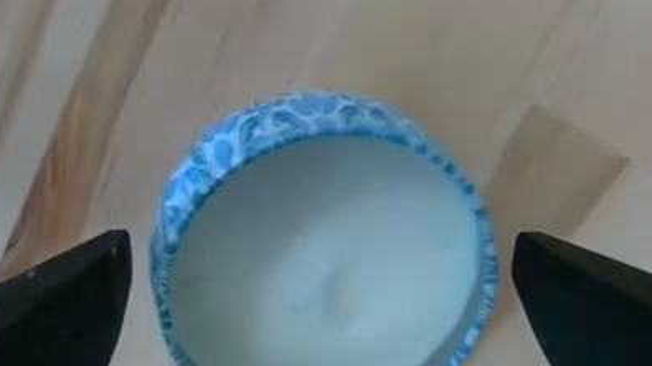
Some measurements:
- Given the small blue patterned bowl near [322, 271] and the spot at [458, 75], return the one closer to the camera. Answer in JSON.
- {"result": "small blue patterned bowl near [322, 271]"}
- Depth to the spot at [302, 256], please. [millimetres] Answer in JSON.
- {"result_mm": 103}
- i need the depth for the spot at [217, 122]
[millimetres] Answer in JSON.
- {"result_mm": 122}
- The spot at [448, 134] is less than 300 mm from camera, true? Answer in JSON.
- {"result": true}
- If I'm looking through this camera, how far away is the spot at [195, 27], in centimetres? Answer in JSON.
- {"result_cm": 11.5}
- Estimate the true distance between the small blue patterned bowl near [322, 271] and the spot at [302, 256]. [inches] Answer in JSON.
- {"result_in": 0.2}
